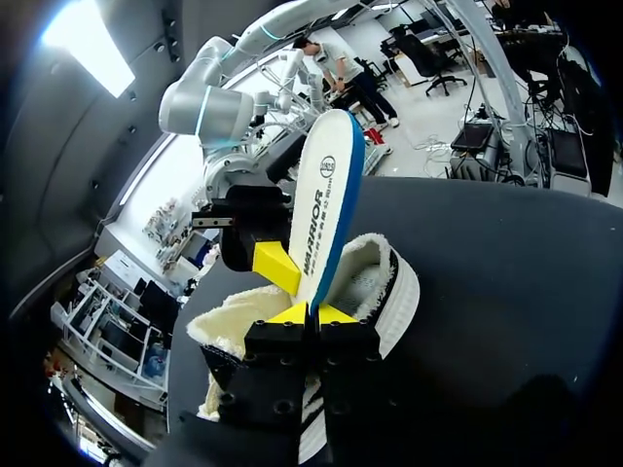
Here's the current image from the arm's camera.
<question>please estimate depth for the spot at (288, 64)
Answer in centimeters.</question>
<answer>105.4 centimeters</answer>
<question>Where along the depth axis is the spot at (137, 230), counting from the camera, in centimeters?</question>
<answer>337.2 centimeters</answer>
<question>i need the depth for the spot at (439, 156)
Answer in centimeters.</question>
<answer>136.3 centimeters</answer>
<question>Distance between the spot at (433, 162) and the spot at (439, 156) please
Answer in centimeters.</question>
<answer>9.4 centimeters</answer>
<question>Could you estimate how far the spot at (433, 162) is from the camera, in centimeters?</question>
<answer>137.0 centimeters</answer>
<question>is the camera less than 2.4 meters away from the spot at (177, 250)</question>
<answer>No</answer>
